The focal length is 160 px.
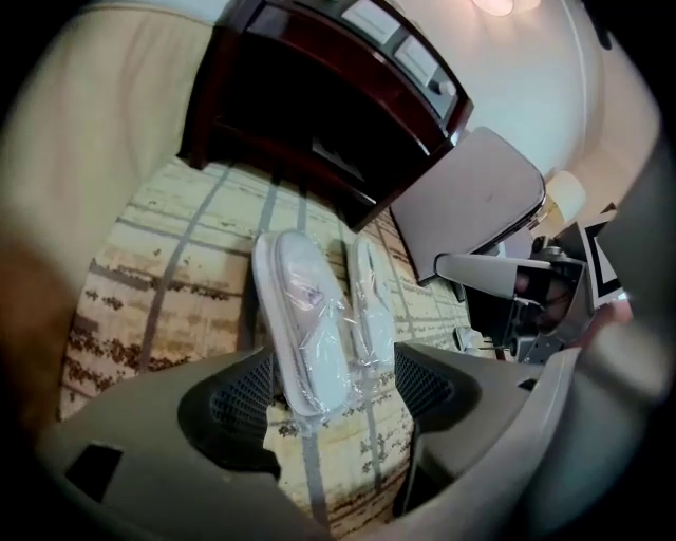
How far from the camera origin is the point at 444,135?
0.863 ft

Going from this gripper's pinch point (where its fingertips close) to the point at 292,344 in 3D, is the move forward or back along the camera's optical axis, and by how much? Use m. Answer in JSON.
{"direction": "forward", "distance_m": 0.060}

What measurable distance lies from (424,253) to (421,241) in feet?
0.19

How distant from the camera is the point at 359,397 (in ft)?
0.77

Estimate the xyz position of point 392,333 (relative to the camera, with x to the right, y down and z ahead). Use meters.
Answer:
(0.118, 0.139, 0.311)

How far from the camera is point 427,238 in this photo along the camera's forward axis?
0.64 meters

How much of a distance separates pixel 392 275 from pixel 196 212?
549 mm

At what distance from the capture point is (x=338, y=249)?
1.364 ft

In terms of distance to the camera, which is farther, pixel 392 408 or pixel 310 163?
pixel 310 163

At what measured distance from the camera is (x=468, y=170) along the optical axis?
518mm

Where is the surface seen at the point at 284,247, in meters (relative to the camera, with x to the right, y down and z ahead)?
(-0.060, -0.023, 0.182)

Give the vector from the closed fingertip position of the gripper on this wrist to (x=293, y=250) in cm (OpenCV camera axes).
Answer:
(-5.8, -7.2, 7.1)

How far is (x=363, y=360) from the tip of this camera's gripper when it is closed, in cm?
21.1

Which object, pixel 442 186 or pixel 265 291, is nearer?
pixel 265 291

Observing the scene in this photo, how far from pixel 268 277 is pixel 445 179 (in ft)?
2.79

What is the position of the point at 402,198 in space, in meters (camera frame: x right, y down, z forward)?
(0.380, -0.394, 0.830)

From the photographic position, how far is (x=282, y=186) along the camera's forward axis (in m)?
0.41

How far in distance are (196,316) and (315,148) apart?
0.47m

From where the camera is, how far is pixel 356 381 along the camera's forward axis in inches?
9.79

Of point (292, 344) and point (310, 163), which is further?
point (310, 163)

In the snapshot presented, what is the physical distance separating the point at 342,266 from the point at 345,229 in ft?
0.50

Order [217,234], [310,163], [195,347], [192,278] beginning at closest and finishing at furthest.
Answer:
[195,347] < [192,278] < [217,234] < [310,163]

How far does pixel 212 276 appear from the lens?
206 mm

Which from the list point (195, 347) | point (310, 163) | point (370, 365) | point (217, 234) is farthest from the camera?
point (310, 163)

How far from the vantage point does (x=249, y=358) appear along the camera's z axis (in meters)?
0.07

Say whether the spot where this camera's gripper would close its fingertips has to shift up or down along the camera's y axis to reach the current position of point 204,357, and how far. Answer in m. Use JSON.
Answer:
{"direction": "down", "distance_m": 0.059}

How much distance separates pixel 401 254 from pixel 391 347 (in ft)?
1.56
